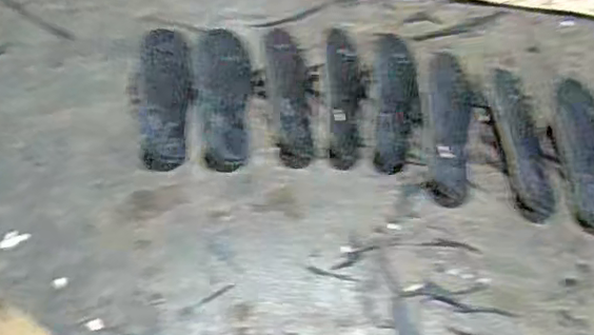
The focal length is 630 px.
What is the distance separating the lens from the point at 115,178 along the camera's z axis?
84.0 centimetres

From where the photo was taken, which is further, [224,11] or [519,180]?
[224,11]

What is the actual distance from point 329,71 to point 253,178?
0.631ft

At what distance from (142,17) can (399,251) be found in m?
0.585

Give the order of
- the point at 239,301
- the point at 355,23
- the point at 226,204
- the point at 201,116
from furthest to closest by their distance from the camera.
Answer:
the point at 355,23 → the point at 201,116 → the point at 226,204 → the point at 239,301

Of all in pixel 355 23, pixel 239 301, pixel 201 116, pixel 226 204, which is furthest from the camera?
pixel 355 23

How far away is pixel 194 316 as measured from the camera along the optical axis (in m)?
0.704

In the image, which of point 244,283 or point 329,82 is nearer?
point 244,283

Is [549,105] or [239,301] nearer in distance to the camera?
[239,301]

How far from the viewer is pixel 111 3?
1064 millimetres

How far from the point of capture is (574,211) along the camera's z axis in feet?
2.584

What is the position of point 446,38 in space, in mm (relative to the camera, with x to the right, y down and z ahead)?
(236, -204, 1003)

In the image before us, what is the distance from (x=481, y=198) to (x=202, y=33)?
48.0 centimetres

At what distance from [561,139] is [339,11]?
0.422 metres

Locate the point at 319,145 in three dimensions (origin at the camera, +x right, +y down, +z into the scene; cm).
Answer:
(3.0, -2.9, 85.0)

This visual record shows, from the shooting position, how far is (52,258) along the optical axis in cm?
75.4

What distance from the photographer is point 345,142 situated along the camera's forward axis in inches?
33.41

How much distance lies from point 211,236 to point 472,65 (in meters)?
0.494

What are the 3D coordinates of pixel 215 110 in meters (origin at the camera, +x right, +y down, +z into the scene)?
(-0.114, -0.080, 0.885)

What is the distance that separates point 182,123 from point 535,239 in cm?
48.5

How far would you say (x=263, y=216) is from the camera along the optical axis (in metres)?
0.792

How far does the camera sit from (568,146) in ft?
2.736

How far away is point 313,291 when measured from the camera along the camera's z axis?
28.81 inches
